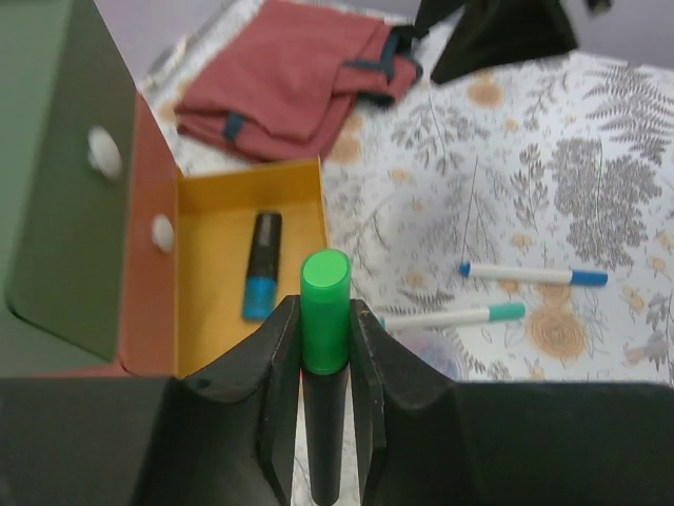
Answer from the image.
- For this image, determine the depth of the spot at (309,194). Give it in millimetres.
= 392
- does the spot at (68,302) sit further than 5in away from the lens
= yes
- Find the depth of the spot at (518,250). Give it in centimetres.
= 37.3
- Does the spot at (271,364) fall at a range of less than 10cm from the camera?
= yes
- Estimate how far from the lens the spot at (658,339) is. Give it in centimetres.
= 33.0
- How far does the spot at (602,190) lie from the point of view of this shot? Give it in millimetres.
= 401
